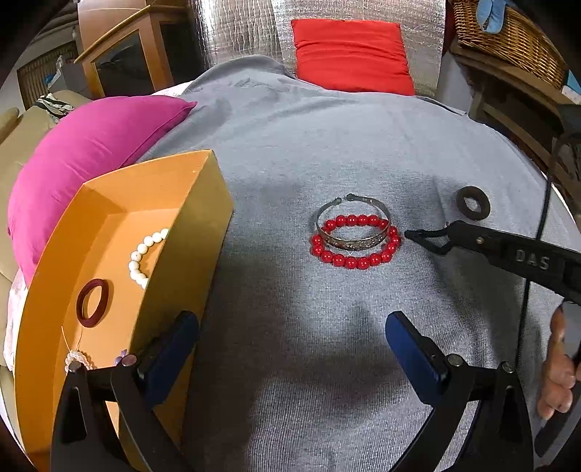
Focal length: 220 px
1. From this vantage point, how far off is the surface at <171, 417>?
86 millimeters
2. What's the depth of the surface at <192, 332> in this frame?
102 millimeters
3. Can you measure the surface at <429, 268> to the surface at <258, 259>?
134 millimeters
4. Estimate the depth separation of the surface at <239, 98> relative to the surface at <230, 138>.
72 millimeters
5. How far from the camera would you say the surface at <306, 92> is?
402 millimeters
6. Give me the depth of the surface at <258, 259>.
171 millimeters
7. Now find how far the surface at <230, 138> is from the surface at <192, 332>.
296 millimeters
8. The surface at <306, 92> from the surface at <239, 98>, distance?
148 millimeters
